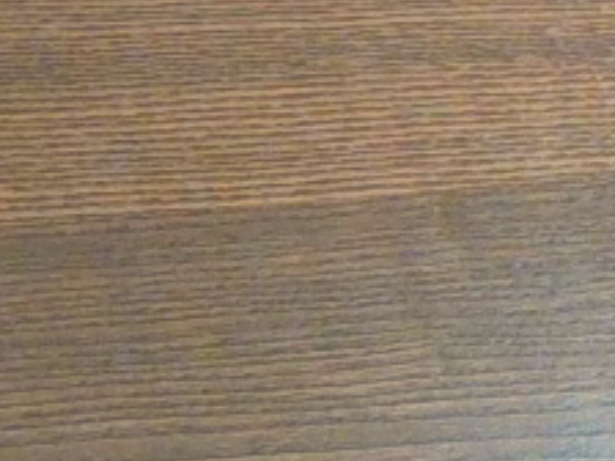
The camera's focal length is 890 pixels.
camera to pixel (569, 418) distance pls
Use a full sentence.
The distance from the camera to pixel (569, 418) is 10.4 in.
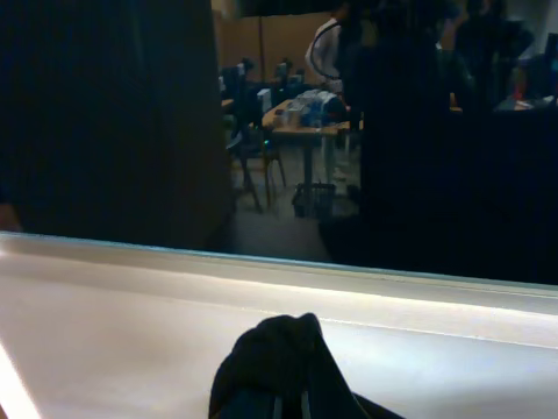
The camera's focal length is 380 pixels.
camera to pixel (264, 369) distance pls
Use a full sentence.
The distance from the camera to pixel (264, 369) is 2.7 in.
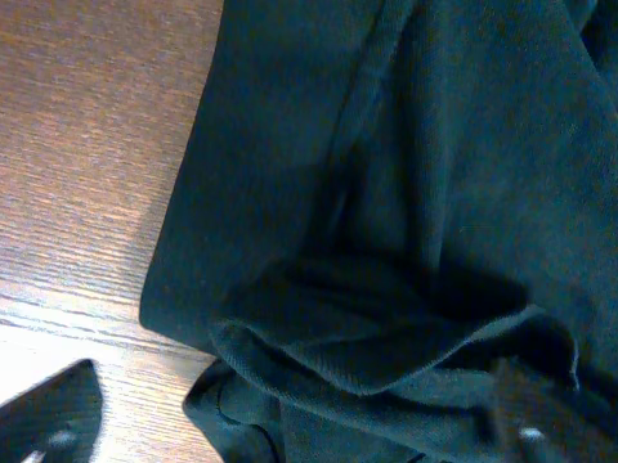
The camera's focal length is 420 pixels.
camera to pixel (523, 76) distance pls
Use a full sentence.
The distance from the camera to pixel (523, 76) is 6.3 in.
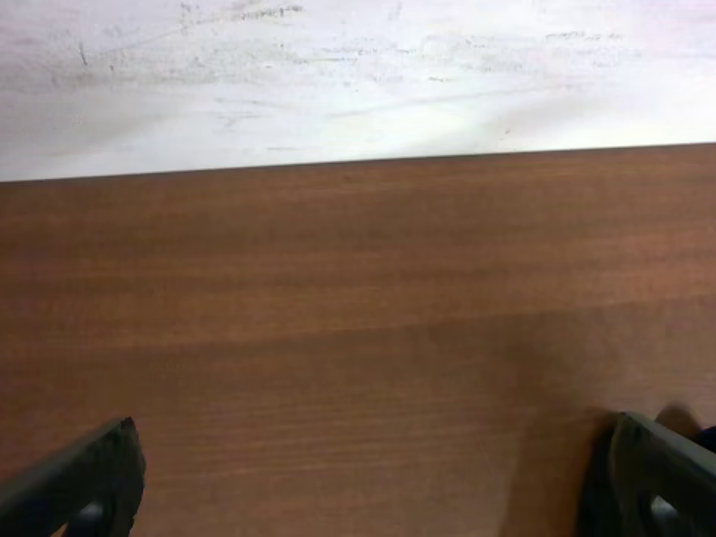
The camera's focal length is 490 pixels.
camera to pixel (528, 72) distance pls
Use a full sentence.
The distance from the camera to pixel (528, 72) is 13.3 in.
